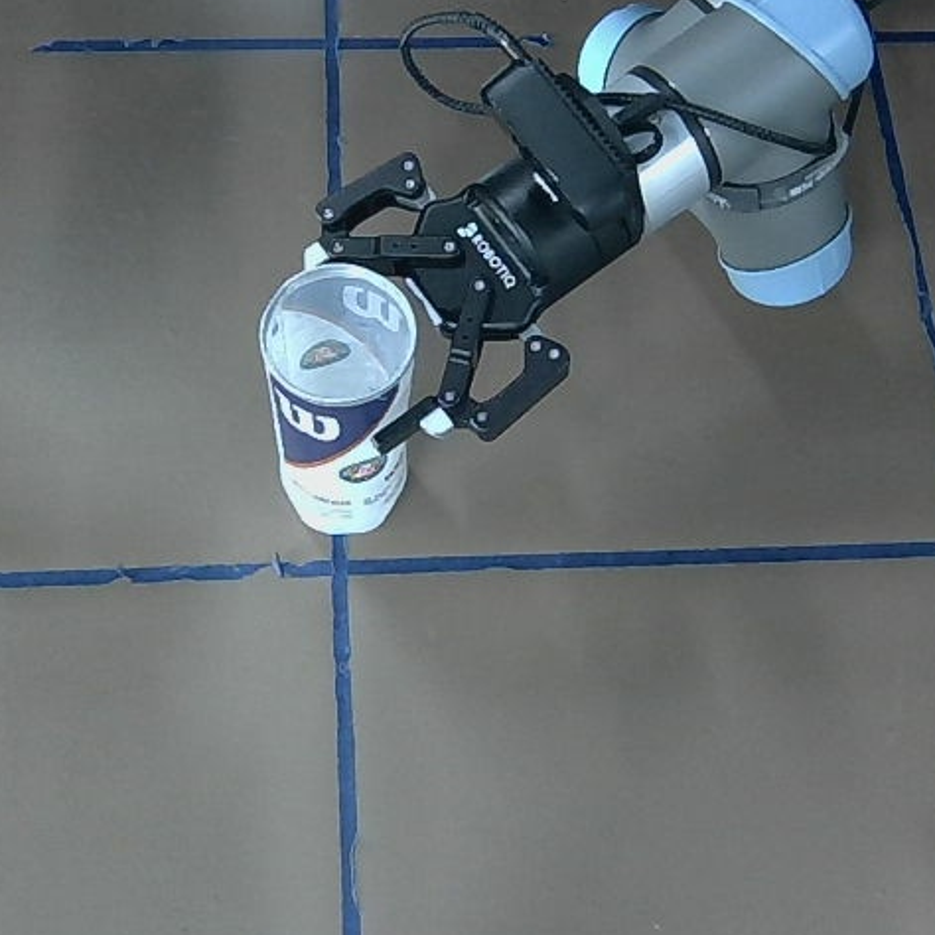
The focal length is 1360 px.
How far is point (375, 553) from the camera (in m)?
0.838
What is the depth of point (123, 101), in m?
0.966
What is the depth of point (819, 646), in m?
0.830
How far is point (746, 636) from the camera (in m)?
0.830
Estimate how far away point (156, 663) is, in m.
0.807
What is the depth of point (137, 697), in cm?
80.0
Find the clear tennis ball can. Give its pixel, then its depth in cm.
(340, 340), 74.7 cm
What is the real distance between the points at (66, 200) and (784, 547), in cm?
52.9
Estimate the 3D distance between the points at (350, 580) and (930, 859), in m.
0.372
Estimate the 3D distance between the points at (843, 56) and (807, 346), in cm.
27.4
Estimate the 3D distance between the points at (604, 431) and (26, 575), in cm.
37.1
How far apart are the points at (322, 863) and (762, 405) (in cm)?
39.8
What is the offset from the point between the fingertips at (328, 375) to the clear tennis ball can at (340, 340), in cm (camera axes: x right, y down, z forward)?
0.2, -2.1, 5.6
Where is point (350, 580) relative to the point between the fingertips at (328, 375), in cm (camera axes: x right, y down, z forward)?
0.2, 12.2, 14.1
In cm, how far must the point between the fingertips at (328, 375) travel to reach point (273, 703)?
22.5
